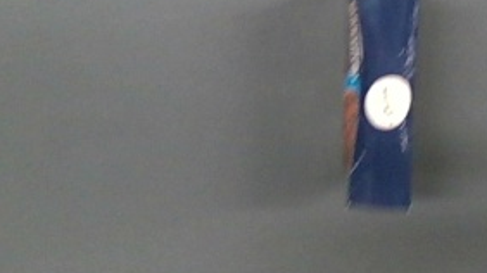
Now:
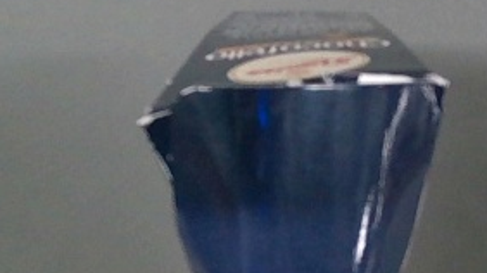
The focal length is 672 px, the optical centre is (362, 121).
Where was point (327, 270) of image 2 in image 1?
moved
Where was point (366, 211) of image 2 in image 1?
moved
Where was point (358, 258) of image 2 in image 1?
moved
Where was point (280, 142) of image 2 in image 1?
moved
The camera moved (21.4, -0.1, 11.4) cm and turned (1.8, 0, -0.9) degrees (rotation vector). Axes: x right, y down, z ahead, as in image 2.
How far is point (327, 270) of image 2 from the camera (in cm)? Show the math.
Match in image 1: it moved, so can't triangulate
Estimated depth ≈ 9.5 cm
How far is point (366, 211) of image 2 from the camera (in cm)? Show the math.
Match in image 1: it moved, so can't triangulate
Estimated depth ≈ 9.7 cm
